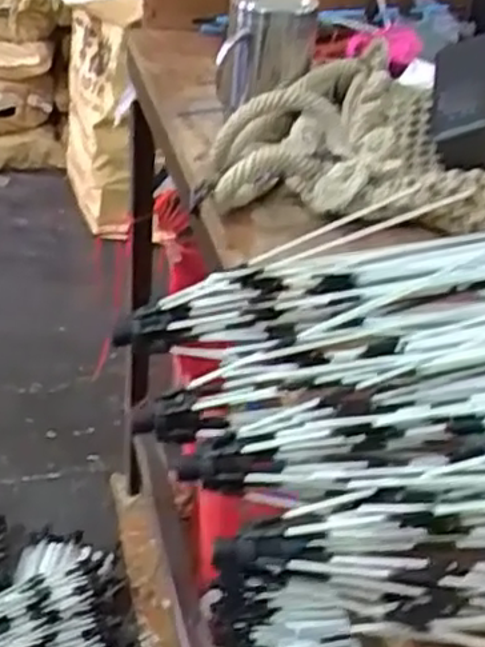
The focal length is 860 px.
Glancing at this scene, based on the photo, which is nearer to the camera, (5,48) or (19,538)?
(19,538)

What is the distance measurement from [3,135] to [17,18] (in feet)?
0.91

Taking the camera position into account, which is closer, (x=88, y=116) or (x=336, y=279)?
(x=336, y=279)

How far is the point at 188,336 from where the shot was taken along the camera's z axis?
51.8cm

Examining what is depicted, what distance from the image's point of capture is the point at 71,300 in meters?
1.88

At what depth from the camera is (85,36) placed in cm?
183.8

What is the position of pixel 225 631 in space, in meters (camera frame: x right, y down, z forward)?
(-0.017, 0.318, 0.868)

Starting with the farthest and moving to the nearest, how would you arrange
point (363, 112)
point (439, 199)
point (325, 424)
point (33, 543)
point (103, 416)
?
point (103, 416) > point (33, 543) > point (363, 112) > point (439, 199) > point (325, 424)

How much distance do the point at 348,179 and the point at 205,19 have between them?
45.4cm

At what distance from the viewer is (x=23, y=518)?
4.513 feet

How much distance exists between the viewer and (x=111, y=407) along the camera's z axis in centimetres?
154.8

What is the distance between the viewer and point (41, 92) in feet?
7.04

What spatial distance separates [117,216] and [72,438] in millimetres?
611

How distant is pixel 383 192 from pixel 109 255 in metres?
1.37

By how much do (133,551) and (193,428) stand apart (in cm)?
93.4

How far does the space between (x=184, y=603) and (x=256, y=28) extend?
2.182ft

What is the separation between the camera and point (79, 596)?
3.386 ft

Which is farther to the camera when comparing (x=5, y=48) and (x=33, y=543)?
(x=5, y=48)

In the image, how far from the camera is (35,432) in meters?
1.49

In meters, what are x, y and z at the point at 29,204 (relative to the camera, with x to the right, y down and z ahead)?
(-0.520, -0.289, 2.117)

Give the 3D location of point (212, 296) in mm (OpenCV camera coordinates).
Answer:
(-18, -16, 511)

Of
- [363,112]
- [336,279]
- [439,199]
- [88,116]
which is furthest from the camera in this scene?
[88,116]

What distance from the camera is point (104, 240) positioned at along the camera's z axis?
198.7cm
